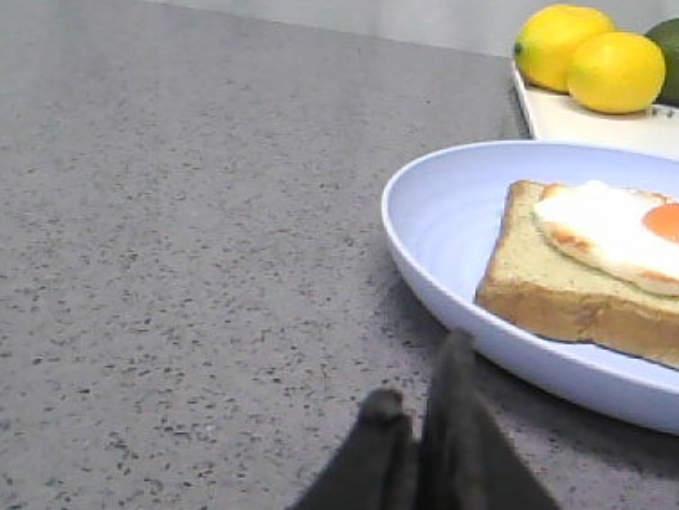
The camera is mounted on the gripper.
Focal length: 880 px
[request] Find the depth of the surface at x=289, y=213.
[reply] approx. 15.6 inches
[request] If you measured straight from the surface at x=487, y=191 to the surface at x=289, y=213 with a ruler, what would you get?
[reply] approx. 3.6 inches
[request] which one is more distant the surface at x=323, y=429 or the surface at x=487, y=191
[reply] the surface at x=487, y=191
[request] Is the surface at x=566, y=247 more remote from the camera than the surface at x=71, y=209? Yes or no?
[reply] no
[request] distance from camera to the surface at x=334, y=355?
[reply] approx. 11.5 inches
[request] In this picture, how far from the camera is the surface at x=431, y=63?
[reply] approx. 27.7 inches
